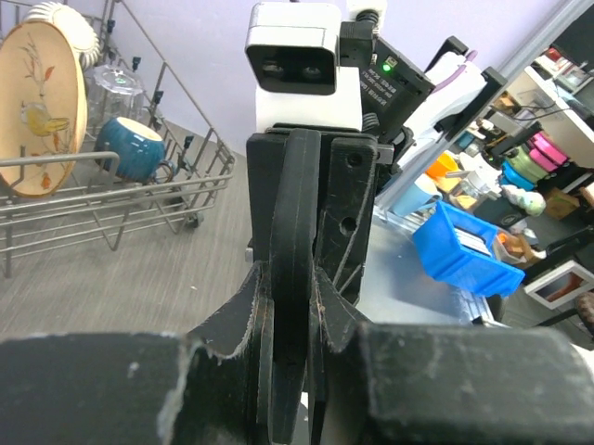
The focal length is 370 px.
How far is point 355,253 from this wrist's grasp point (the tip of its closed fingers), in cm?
7.7

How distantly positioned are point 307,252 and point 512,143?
1445mm

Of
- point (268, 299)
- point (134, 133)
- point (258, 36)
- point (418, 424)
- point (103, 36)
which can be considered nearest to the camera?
point (418, 424)

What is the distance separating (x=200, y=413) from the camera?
0.032 meters

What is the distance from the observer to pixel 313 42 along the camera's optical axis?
0.523 ft

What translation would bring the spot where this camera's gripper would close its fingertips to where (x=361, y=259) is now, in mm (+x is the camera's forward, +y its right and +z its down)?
(75, 42, 3)

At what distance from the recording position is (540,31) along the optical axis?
649 mm

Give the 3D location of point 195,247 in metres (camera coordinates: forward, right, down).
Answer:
(0.560, -0.157, 0.035)

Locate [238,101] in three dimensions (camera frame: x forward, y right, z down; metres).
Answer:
(0.752, -0.124, -0.255)

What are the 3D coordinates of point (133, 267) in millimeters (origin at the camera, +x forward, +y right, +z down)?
(485, -220, 57)

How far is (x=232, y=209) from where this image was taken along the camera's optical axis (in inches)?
25.70

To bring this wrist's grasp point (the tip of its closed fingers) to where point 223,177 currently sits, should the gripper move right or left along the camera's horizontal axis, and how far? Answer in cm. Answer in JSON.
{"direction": "left", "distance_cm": 9.2}

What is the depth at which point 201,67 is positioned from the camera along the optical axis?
702 millimetres

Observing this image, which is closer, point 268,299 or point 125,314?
point 268,299

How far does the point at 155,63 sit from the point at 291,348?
0.736 m

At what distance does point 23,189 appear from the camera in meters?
0.415

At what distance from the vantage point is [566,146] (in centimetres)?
92.9

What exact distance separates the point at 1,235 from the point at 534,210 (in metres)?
3.825

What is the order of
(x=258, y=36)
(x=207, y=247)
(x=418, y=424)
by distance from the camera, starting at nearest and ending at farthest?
1. (x=418, y=424)
2. (x=258, y=36)
3. (x=207, y=247)

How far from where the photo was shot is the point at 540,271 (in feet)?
10.223

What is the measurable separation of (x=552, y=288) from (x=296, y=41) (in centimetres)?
354.2

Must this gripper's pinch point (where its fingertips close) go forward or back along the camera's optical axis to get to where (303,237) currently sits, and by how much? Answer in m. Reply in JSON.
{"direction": "back", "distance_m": 0.048}

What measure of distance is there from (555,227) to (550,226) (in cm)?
13.2

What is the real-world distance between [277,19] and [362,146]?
0.070 meters

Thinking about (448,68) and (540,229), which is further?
(540,229)

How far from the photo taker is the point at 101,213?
0.514 m

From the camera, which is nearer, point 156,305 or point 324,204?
point 324,204
